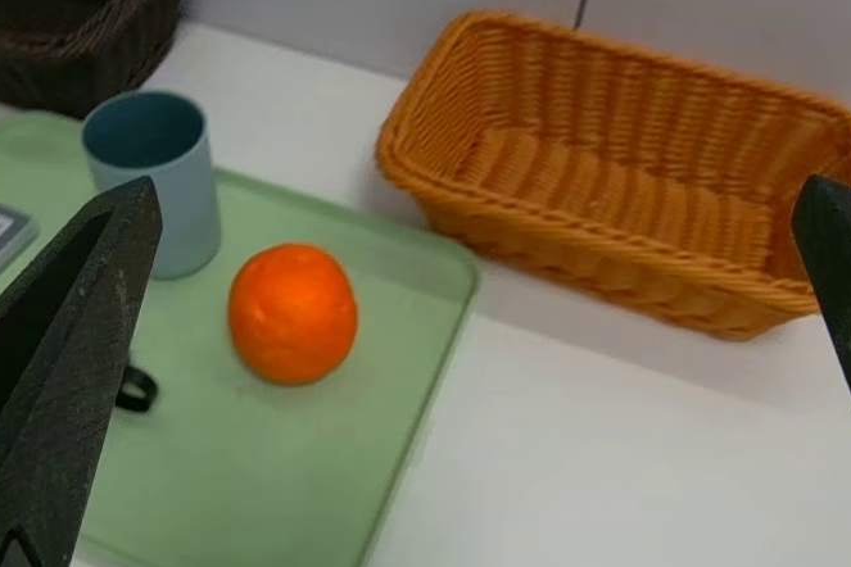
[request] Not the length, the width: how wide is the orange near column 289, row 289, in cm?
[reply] 6.9 cm
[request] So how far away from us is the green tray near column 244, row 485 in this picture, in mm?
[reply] 445 mm
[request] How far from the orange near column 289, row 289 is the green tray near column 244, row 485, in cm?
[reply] 10.8 cm
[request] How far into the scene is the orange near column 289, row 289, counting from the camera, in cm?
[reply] 44.4 cm
